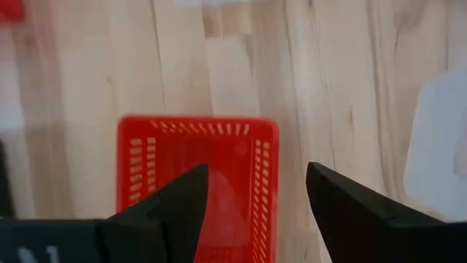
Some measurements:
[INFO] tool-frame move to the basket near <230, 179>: left: 1.5 cm, down: 6.1 cm and forward: 9.3 cm
